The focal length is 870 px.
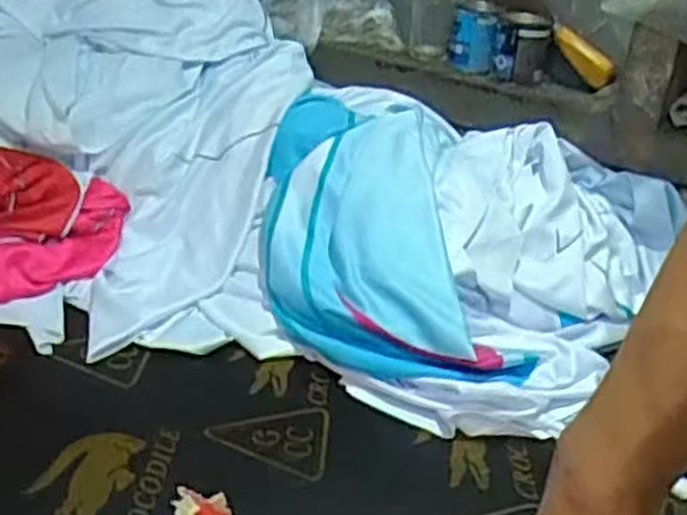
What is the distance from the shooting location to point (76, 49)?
2.885 ft

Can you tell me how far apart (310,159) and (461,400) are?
29.0 cm

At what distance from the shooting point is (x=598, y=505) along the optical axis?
358 millimetres

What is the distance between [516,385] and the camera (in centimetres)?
64.8

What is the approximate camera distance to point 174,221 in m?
0.81

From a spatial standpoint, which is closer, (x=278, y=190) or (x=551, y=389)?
(x=551, y=389)

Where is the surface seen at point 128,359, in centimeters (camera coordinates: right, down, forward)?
(-16.7, 7.9, 68.3)

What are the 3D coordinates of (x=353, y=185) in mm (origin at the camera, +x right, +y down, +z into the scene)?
(9, -63, 762)

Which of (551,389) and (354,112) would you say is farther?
(354,112)

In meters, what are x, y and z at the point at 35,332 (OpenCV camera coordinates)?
(-0.241, 0.059, 0.690)

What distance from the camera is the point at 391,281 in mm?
690

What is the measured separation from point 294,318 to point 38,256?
0.746 feet

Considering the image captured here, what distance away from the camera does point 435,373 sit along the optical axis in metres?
0.64

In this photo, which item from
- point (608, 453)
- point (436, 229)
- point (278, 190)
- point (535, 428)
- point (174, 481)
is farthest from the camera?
point (278, 190)

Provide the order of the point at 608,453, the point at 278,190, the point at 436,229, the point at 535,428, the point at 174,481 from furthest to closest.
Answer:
the point at 278,190 > the point at 436,229 > the point at 535,428 > the point at 174,481 > the point at 608,453

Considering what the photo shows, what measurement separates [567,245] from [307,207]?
23.2 cm

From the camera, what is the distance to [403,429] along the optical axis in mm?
632

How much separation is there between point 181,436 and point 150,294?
17.8 cm

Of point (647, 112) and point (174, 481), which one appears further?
point (647, 112)

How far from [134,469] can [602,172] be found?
19.41 inches

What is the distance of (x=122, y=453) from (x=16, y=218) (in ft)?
0.88

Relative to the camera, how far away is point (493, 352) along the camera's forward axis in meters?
0.67

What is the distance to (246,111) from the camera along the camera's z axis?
2.775 feet
